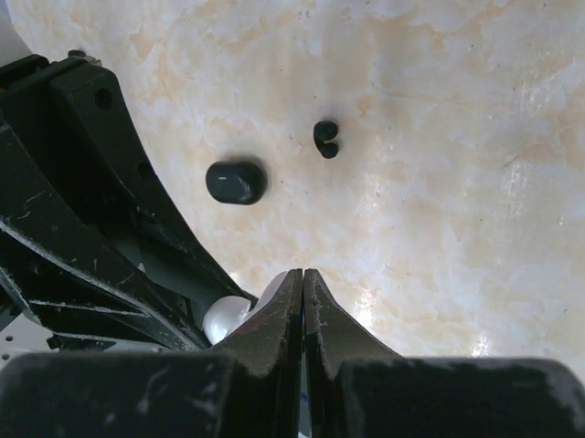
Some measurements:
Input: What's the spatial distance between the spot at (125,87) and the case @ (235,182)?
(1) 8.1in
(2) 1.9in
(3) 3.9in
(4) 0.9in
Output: 1
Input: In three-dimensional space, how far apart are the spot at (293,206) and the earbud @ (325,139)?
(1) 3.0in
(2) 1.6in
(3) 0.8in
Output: 1
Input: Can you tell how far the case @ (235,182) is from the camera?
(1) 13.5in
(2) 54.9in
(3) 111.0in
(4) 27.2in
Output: 1
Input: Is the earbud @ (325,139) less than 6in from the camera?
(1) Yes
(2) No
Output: 2
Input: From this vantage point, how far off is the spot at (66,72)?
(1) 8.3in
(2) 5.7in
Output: 2
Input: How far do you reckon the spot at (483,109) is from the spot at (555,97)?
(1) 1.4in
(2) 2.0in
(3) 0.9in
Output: 1
